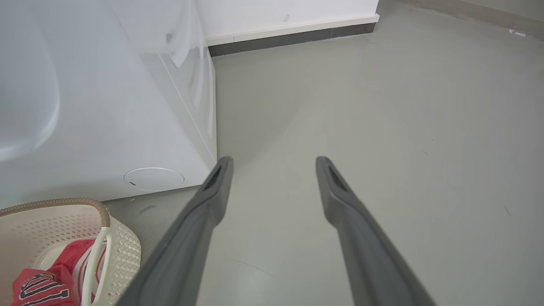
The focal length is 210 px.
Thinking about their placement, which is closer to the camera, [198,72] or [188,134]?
[188,134]

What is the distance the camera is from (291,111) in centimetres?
65.8

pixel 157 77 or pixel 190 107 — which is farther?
pixel 190 107

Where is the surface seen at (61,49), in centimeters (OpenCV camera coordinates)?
(-21.4, -10.3, 20.6)

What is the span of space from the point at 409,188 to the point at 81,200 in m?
0.669

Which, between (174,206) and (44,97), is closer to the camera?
(44,97)

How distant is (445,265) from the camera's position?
0.396 meters

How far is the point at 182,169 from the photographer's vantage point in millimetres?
429

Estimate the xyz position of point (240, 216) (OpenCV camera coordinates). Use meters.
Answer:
(-0.068, 0.153, 0.481)

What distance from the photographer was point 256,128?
629 mm

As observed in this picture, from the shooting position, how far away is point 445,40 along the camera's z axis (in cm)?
82.2

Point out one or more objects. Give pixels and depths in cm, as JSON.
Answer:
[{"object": "basket", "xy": [123, 250], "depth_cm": 36.5}, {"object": "jersey", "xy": [43, 289], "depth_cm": 31.1}, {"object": "dark skirting board", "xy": [293, 35], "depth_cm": 83.7}, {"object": "washing machine", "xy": [106, 119], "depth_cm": 28.9}]

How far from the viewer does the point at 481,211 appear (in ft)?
1.460

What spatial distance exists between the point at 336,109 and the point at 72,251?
2.399ft

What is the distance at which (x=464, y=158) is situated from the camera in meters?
0.522

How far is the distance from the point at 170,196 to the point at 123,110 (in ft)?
0.959

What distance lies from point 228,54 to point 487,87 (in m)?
0.932

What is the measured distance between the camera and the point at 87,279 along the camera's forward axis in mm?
270
